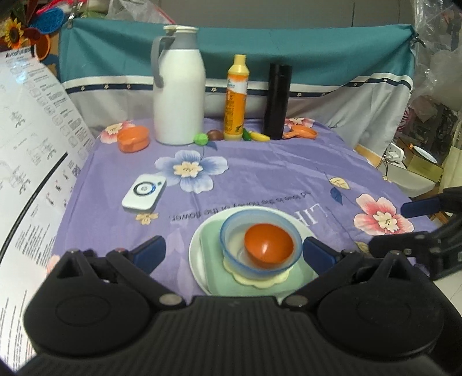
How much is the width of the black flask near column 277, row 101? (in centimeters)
6.3 cm
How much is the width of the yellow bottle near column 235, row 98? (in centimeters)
5.4 cm
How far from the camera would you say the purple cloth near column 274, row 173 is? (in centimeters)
47.9 cm
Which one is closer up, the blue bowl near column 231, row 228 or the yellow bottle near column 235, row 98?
The blue bowl
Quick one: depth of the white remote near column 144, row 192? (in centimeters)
36.5 cm
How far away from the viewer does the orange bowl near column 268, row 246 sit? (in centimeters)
27.6 cm
